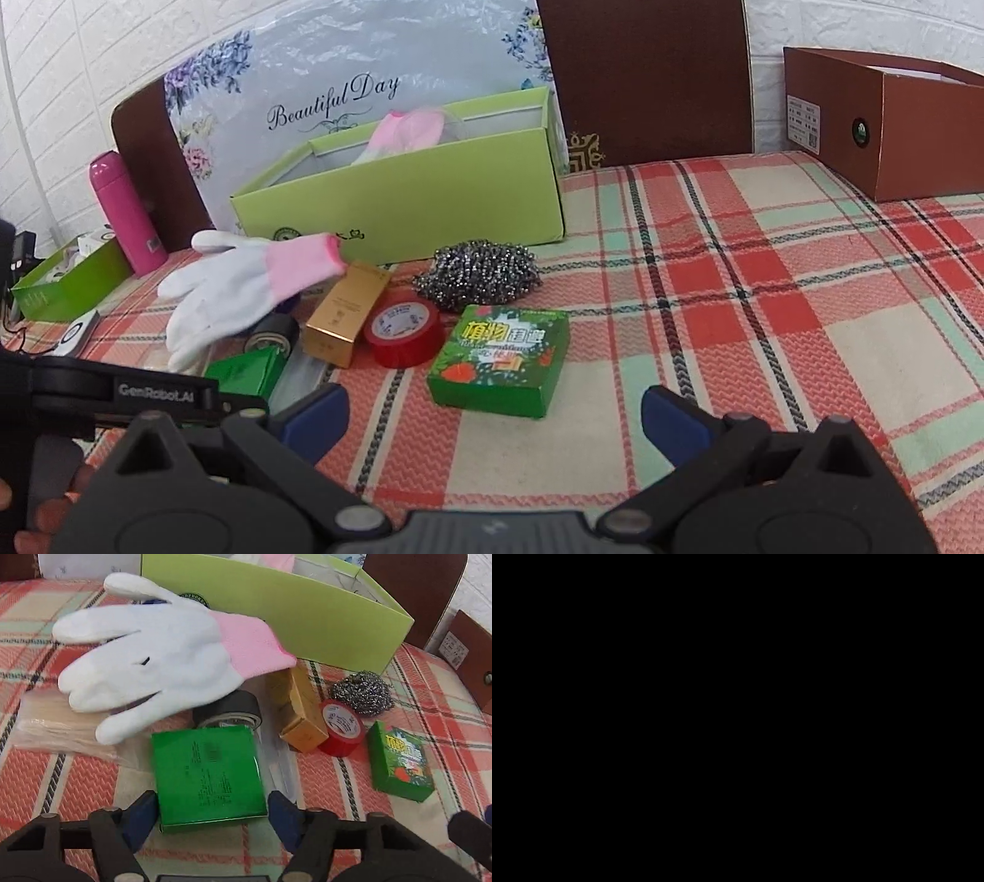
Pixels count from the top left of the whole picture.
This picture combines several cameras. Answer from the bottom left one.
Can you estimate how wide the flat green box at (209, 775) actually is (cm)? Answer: Around 6.1 centimeters across.
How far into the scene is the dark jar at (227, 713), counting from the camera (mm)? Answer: Roughly 180 millimeters from the viewpoint.
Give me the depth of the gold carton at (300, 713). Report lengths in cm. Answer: That's 18.3 centimeters.
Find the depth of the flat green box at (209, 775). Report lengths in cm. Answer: It's roughly 16.1 centimeters from the lens.
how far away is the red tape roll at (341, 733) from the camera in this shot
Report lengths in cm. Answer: The camera is 20.5 centimeters from the red tape roll at (341, 733).
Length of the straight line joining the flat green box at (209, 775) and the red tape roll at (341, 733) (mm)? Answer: My estimate is 113 millimeters.
